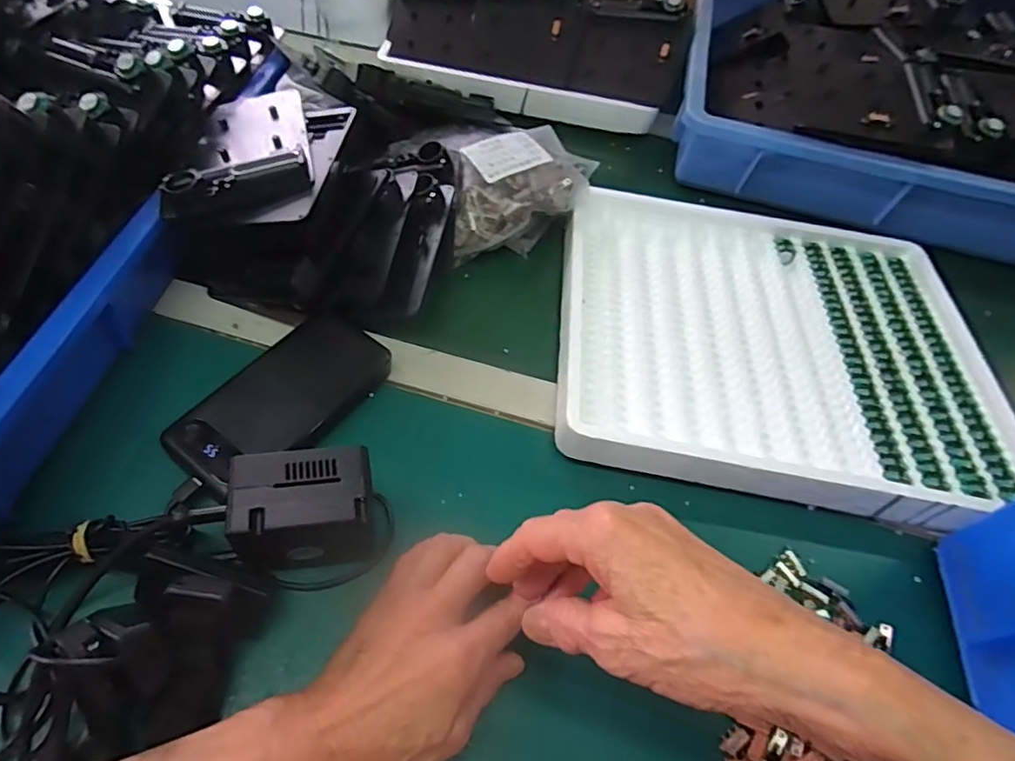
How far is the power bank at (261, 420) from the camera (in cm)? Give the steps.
Endpoints: (191, 480), (373, 337)
Actual size ≈ 15.9 cm
Size in pixels = √((373 - 191)² + (480 - 337)²) = 231 px
Focal length ≈ 570 px
Distance = focal length × actual size / size in pixels = 570 × 15.9 / 231 = 39.2 cm
